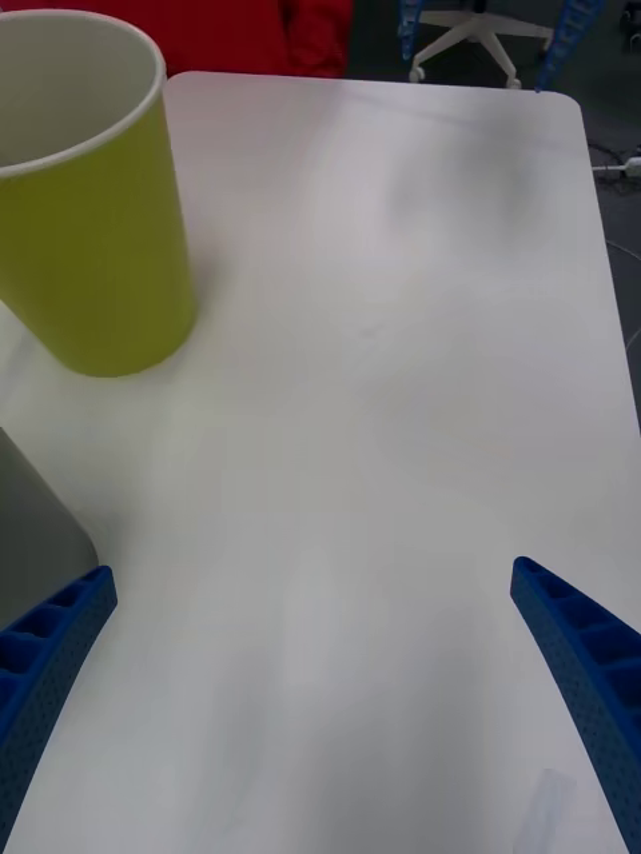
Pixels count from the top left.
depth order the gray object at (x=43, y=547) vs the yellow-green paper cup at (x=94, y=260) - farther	The yellow-green paper cup
